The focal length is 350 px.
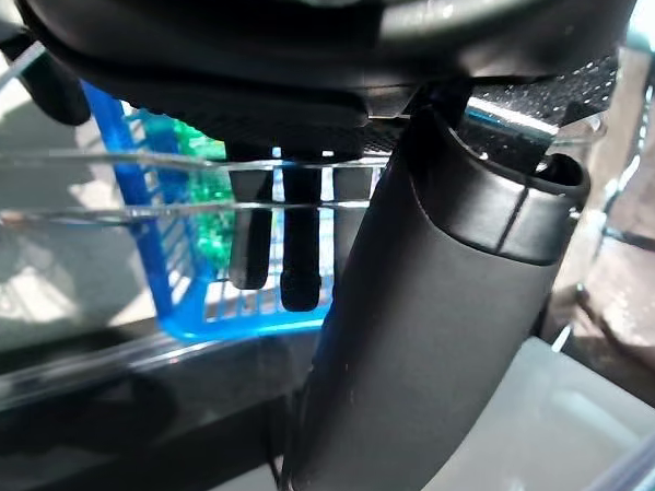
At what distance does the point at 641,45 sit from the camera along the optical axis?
0.587m

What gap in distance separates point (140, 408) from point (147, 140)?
0.376 metres

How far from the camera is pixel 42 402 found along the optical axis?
0.420 meters

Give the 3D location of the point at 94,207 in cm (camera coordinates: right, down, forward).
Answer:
(-29.1, -4.8, 45.2)

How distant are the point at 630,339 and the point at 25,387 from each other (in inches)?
44.42

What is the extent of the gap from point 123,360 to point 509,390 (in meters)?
0.680

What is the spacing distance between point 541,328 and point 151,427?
2.711ft

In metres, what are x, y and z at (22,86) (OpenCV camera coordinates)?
(-0.343, -0.178, 0.401)

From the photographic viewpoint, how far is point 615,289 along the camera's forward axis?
82.2 centimetres

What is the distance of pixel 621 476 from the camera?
33.8 cm

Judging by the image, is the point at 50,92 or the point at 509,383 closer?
the point at 50,92

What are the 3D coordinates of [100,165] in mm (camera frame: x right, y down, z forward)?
(-276, -97, 437)

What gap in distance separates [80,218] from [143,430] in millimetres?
287

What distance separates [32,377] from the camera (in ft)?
1.426

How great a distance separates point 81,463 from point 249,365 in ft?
0.748

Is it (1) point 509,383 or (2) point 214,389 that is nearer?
(2) point 214,389

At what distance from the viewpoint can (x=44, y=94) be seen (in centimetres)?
40.1

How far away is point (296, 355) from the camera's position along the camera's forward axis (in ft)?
1.782

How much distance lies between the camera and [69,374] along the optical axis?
441 millimetres

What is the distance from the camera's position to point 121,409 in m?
0.459
